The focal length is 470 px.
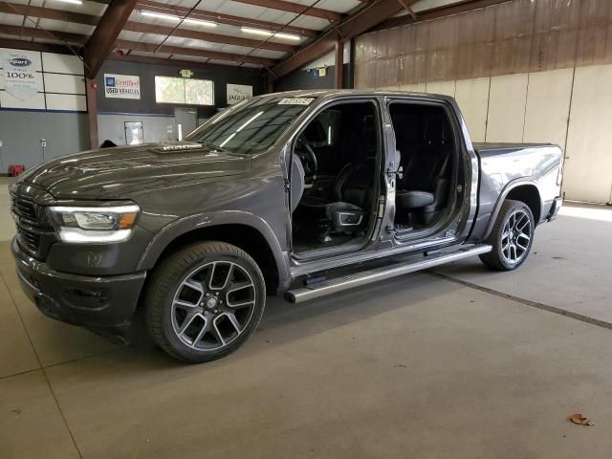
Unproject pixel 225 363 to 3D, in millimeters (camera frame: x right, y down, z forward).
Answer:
(-488, 811, 2822)

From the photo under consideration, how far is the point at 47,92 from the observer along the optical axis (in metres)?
17.0

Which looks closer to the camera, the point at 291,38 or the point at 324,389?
the point at 324,389

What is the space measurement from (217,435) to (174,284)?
844 millimetres

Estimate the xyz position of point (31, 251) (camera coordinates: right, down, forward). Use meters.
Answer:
(-1.55, 0.12, 2.64)

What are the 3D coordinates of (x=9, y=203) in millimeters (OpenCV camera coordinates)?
(-6002, -532, 9453)

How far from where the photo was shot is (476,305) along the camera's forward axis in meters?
3.83

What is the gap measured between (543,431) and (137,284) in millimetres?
2130

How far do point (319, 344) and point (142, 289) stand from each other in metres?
1.19

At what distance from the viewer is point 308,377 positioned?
267 centimetres

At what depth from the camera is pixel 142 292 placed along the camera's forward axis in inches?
104

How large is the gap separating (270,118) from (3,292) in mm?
2786

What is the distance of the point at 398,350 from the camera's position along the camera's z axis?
3.01 m

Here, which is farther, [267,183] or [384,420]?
[267,183]

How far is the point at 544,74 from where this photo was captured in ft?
36.1

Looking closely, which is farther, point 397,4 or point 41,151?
point 41,151

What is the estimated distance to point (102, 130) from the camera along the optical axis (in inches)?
719

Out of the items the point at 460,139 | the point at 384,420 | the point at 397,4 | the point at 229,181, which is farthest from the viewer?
the point at 397,4

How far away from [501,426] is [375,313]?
1.50 metres

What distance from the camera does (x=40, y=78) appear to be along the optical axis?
1675 cm

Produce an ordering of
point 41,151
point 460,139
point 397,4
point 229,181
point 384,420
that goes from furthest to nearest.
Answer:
point 41,151, point 397,4, point 460,139, point 229,181, point 384,420

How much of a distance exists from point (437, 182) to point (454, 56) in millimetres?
10074

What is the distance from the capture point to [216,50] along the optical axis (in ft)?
61.0
